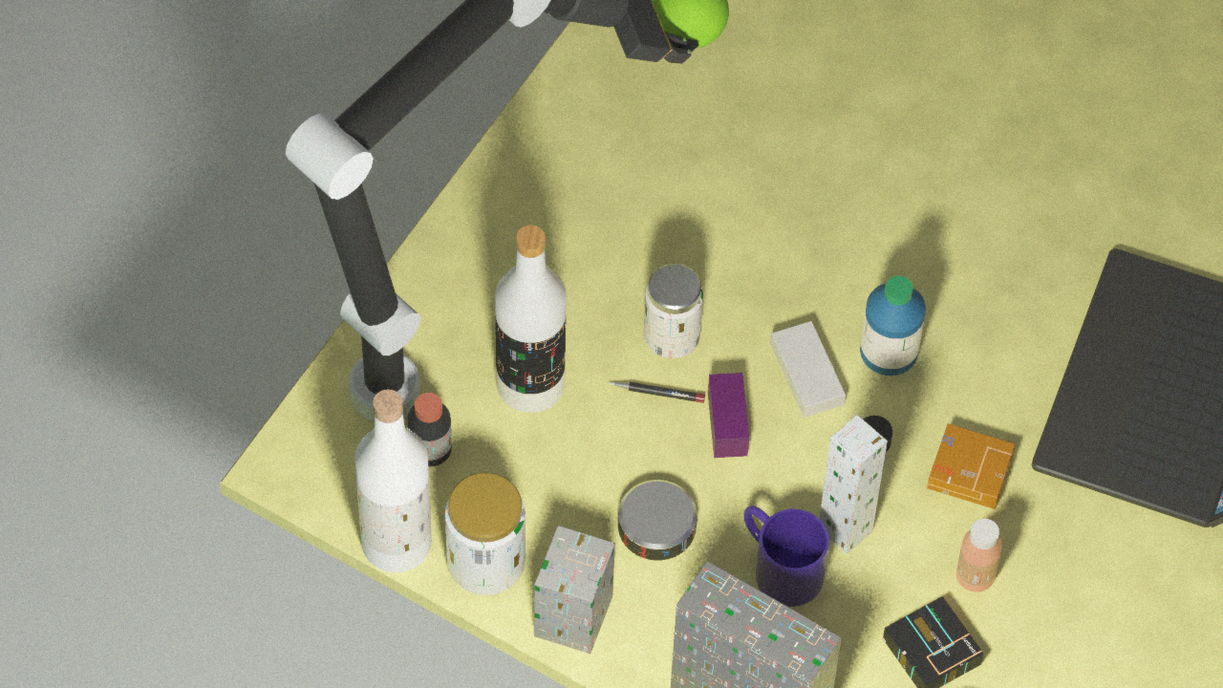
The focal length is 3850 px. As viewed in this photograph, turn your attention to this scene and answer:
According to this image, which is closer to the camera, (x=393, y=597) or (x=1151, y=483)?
(x=1151, y=483)

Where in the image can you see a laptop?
[1145,393]

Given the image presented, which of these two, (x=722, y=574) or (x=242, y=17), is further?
(x=242, y=17)

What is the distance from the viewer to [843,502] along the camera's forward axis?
13.416 ft

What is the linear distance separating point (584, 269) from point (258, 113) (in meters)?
1.051

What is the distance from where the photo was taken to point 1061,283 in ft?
14.274

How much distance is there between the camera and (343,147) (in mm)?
3758

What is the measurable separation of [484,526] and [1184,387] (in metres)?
0.817

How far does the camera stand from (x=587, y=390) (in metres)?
4.267

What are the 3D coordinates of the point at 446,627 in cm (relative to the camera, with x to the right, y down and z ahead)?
(-20.8, 35.8, 487.1)

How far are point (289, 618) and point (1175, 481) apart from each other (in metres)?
1.236

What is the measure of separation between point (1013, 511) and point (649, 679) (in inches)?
17.66

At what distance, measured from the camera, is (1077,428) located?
166.94 inches

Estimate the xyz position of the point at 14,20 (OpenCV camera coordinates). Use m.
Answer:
(-0.827, -0.448, 5.340)

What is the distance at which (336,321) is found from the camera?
510.0 centimetres

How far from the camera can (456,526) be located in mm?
4030

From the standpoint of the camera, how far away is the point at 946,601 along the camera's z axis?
4110mm

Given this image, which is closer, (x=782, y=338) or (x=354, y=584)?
(x=782, y=338)

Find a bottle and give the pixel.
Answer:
(892,327)
